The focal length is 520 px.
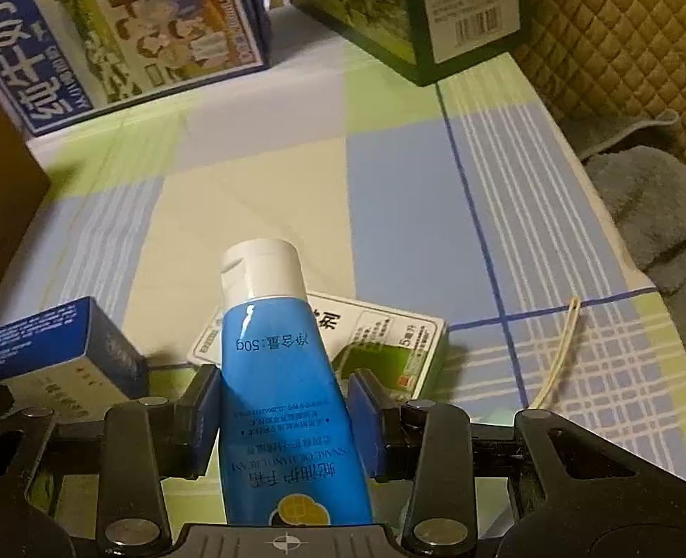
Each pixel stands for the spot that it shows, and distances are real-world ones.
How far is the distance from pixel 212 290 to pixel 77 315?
95mm

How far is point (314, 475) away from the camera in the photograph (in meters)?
0.125

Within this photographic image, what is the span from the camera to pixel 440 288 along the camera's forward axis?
288mm

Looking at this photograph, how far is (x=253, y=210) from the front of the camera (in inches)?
13.99

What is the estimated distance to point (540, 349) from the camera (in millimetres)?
253

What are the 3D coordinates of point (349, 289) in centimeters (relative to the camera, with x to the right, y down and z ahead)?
(0.4, 0.6, 30.0)

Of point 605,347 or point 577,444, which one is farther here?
point 605,347

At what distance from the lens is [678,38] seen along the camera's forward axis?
531mm

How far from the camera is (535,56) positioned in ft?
1.814

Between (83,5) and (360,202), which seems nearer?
(360,202)

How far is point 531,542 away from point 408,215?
278 millimetres

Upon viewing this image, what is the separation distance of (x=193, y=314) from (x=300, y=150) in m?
0.152

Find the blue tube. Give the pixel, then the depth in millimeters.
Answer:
(281, 387), 136 millimeters

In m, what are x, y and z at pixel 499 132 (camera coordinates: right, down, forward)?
(0.114, -0.102, 0.356)

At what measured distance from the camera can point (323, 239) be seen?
326 mm

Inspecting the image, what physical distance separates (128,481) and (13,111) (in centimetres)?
56.1

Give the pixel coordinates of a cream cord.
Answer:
(563, 351)

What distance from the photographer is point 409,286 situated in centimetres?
29.3

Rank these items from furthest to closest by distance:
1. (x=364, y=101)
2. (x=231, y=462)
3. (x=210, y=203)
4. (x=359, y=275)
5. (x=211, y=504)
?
(x=364, y=101) > (x=210, y=203) > (x=359, y=275) > (x=211, y=504) > (x=231, y=462)
